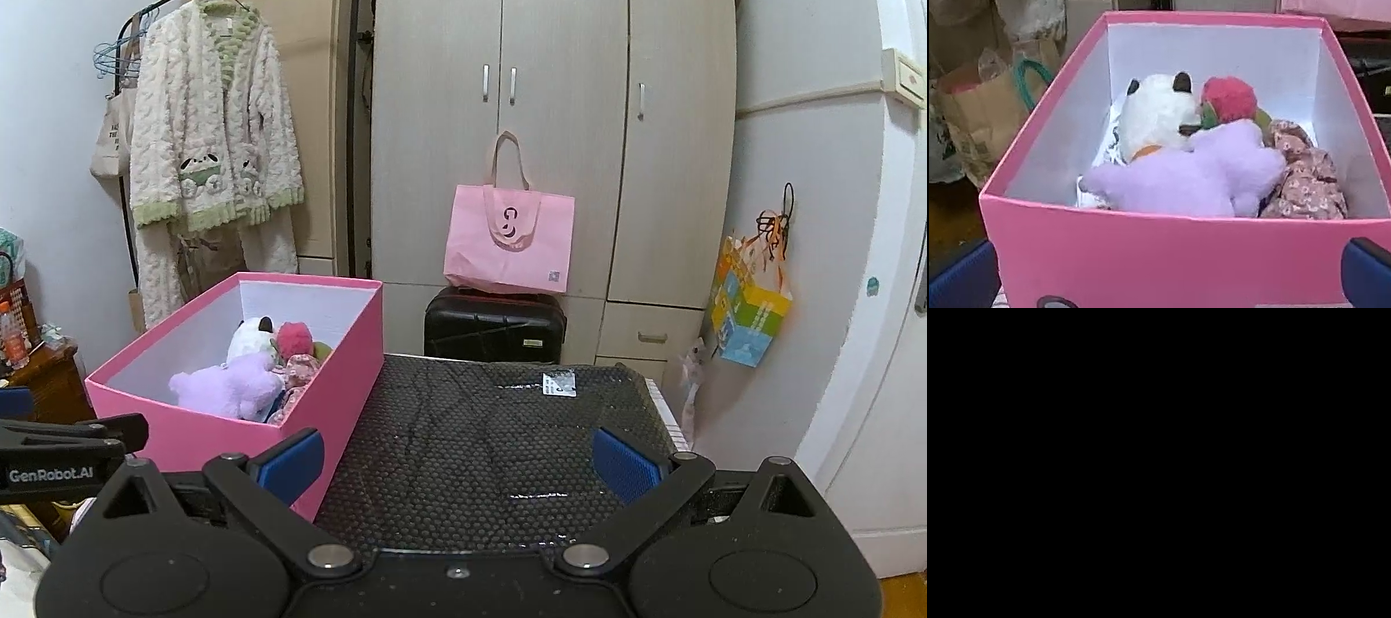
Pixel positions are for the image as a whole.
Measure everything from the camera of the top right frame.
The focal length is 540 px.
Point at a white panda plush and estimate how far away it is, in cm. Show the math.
Location: (1157, 112)
Endpoints: (1117, 124), (1197, 103)
Apparent size = √((1197 - 1117)² + (124 - 103)²) = 83 px
True size ≈ 6.7 cm
Distance from the camera = focal length × true size / apparent size = 540 × 6.7 / 83 = 43.6 cm
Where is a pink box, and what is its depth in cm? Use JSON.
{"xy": [1157, 263], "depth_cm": 24.2}
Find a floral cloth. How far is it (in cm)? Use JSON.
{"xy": [1302, 177], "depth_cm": 33.5}
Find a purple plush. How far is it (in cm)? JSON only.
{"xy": [1193, 173], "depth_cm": 30.8}
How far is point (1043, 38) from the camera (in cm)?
134.1
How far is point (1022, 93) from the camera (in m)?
1.171
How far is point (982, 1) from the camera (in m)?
1.385
